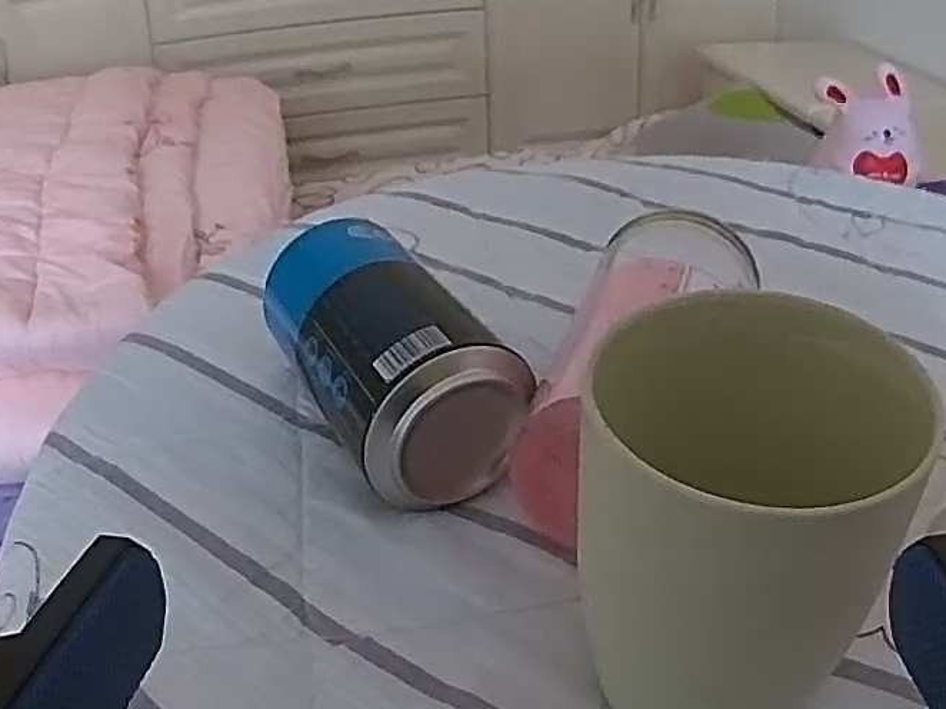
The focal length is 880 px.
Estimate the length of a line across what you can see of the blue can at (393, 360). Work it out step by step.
Actual size ≈ 6.0 cm
Endpoints: (330, 427), (454, 296)
Size in the image = √((454 - 330)² + (427 - 296)²) = 180 px
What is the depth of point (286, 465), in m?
0.308
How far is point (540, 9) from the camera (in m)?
2.046
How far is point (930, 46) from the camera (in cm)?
161.6
